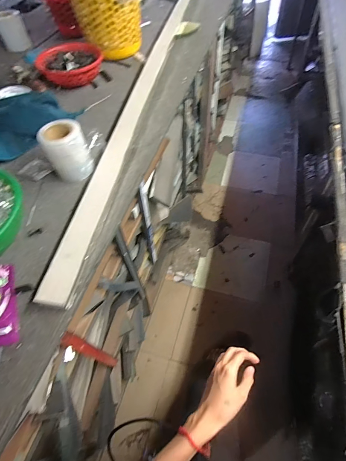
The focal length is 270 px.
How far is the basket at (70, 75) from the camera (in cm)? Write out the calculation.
Opposite edges: (34, 64), (101, 64)
True span ≈ 20.9 cm
Apparent span = 101 - 34 = 67 px
Depth = focal length · true span / apparent span = 270 · 20.9 / 67 = 84.2 cm
